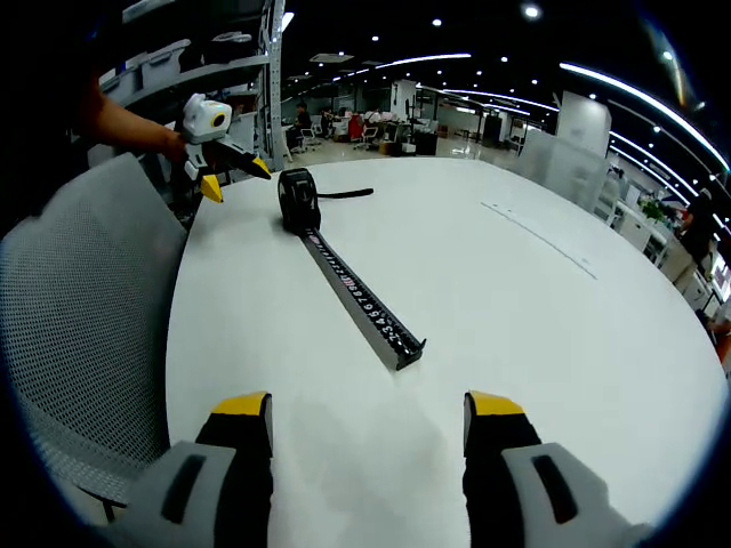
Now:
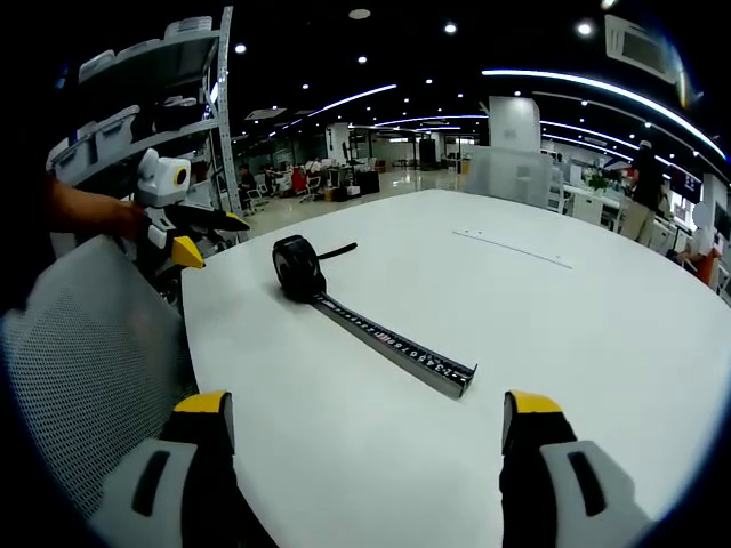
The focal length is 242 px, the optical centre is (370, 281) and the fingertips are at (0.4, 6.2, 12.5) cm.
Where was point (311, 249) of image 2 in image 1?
[311, 183]
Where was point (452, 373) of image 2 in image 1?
[398, 340]
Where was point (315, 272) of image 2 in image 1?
[312, 206]
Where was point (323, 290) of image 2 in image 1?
[317, 226]
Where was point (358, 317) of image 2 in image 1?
[334, 257]
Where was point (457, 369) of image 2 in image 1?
[405, 337]
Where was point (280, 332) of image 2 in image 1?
[261, 257]
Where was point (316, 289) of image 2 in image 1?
[310, 223]
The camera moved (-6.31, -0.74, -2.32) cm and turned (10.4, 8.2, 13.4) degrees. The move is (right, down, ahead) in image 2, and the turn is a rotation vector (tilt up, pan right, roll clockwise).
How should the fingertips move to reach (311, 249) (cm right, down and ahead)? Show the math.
In image 1: (311, 183)
Lens distortion: too large to triangulate
Depth by eye ≈ 32.9 cm
Right of the camera ≈ -8.2 cm
Down from the camera ≈ -4.5 cm
Offset = (right, down, depth) - fingertips = (-8.2, -4.5, 32.9) - (0.4, 6.2, 12.5) = (-8.6, -10.7, 20.4) cm
Is that point where the fingertips would close? no
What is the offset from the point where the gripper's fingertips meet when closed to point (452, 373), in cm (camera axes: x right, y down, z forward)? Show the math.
In image 1: (398, 340)
Lens distortion: too large to triangulate
Depth by eye ≈ 19.5 cm
Right of the camera ≈ 7.3 cm
Down from the camera ≈ 8.1 cm
Offset = (right, down, depth) - fingertips = (7.3, 8.1, 19.5) - (0.4, 6.2, 12.5) = (6.9, 1.9, 7.0) cm
Is that point where the fingertips would close? no
